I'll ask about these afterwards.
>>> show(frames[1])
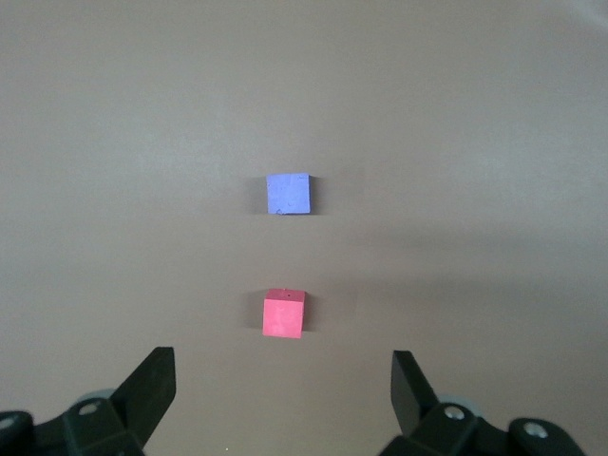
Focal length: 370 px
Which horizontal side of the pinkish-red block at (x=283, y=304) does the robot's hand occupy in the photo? right
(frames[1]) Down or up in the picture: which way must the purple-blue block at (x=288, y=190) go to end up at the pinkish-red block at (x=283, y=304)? down
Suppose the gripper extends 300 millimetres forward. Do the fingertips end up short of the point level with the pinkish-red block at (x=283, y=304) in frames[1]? Yes
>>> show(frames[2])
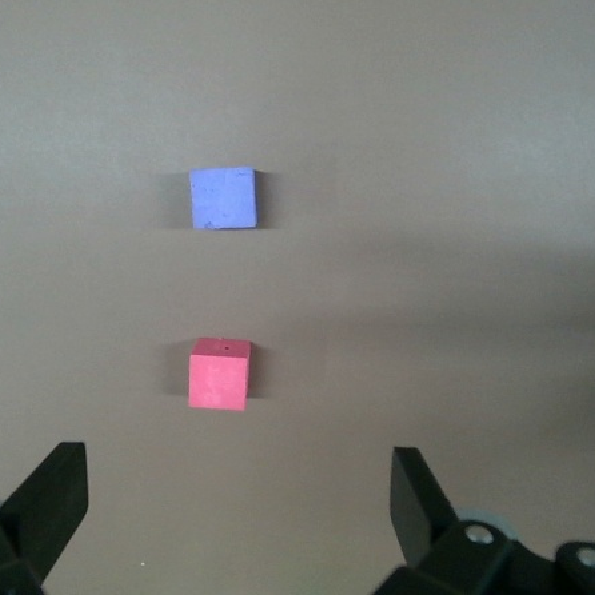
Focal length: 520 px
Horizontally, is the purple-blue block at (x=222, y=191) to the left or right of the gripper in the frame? left
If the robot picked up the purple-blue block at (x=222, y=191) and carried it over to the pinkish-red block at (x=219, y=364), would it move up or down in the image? down
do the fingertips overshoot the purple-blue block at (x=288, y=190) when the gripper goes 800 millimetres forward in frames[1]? Yes
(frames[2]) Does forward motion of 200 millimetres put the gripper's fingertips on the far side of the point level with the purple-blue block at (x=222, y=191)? No
